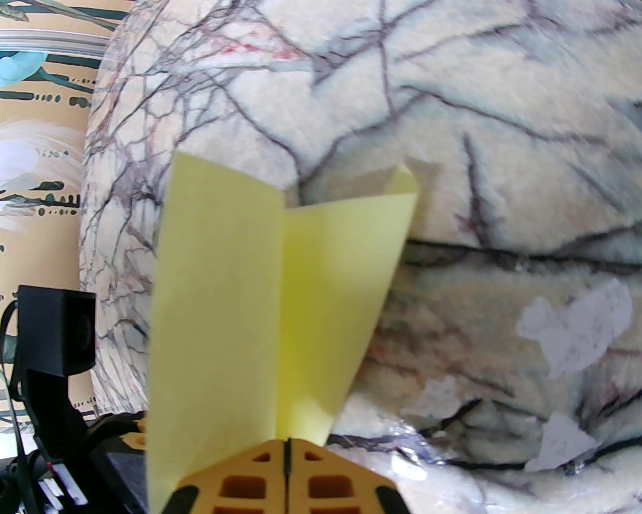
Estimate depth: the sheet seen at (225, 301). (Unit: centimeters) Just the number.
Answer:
7.8
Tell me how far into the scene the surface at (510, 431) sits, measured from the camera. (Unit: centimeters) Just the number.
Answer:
7.1
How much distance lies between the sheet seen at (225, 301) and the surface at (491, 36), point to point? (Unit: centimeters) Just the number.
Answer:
10.9
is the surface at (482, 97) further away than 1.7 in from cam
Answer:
yes
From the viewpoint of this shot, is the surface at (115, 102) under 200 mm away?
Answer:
no
